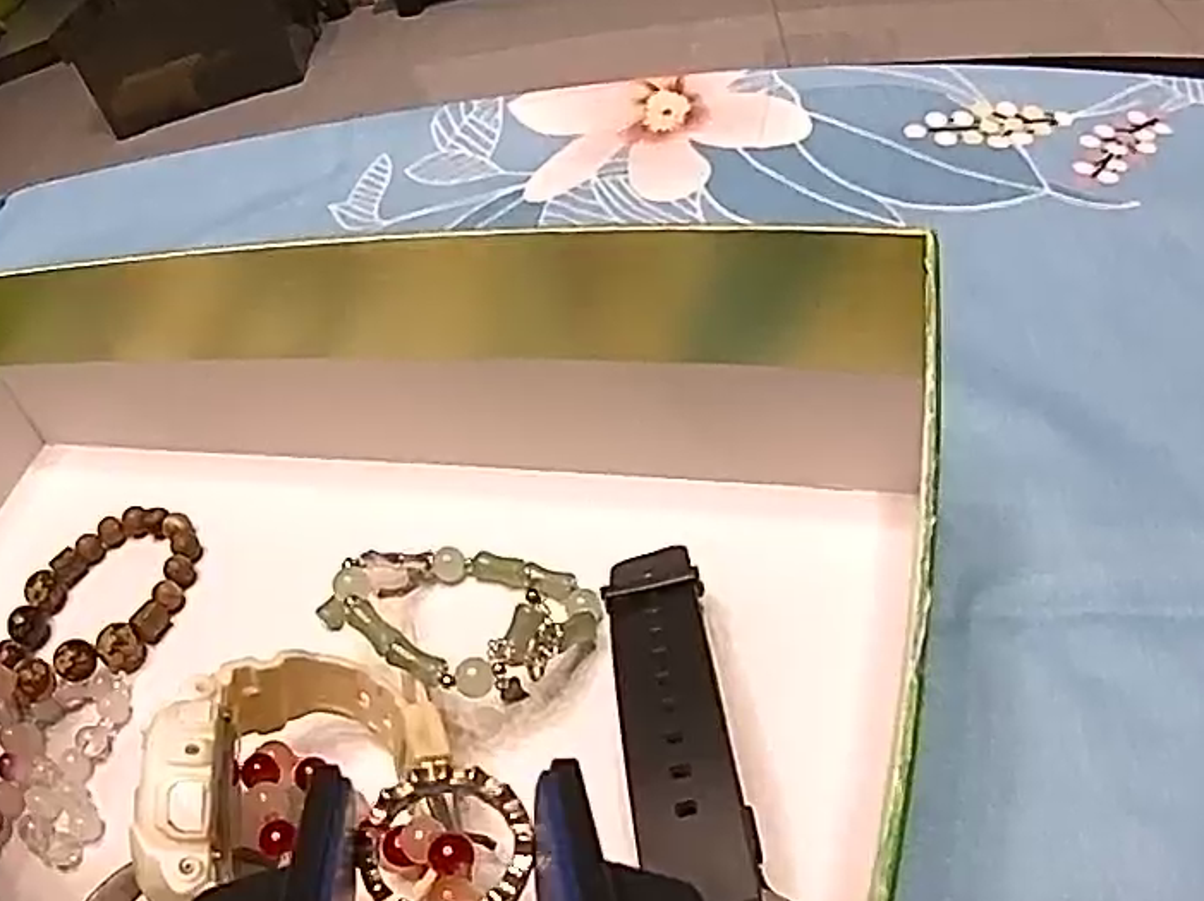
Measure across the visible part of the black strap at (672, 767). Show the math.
Real size ≈ 1.8 cm
Opposite edges: (626, 775), (731, 758)
Size in pixels = √((731 - 626)² + (775 - 758)²) = 106 px
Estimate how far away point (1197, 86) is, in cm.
29.9
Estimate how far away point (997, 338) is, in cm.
25.1
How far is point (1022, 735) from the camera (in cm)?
18.3
